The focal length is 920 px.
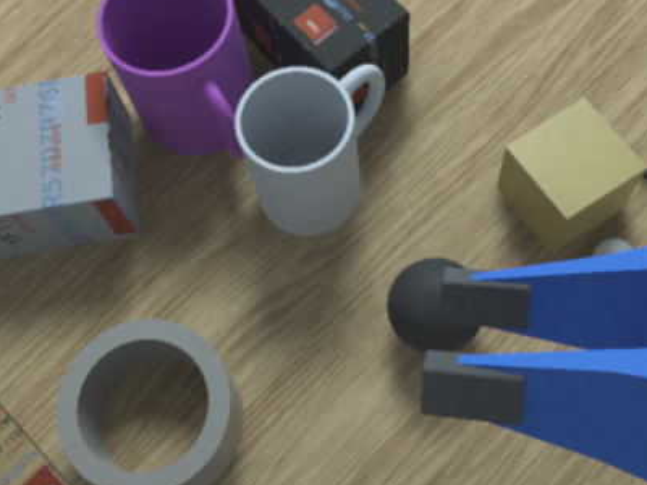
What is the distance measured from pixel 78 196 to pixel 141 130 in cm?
10.1

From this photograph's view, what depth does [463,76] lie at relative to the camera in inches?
24.81

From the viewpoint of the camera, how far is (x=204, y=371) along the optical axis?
519 millimetres

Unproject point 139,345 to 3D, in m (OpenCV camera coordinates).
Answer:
(-0.108, 0.061, 0.539)

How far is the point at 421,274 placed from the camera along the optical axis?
0.525 meters

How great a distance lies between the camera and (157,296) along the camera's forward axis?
0.589 metres

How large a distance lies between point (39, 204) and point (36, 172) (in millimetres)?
22

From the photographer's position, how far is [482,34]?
64.1 centimetres

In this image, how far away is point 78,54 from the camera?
2.172 ft

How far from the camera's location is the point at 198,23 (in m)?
0.617

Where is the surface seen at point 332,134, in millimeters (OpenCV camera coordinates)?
(6, -69, 593)

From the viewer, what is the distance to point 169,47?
25.02 inches

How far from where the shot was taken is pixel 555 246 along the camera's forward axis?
0.568m

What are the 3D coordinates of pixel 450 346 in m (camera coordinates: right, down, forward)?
(0.072, 0.059, 0.527)

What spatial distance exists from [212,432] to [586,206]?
0.805 feet
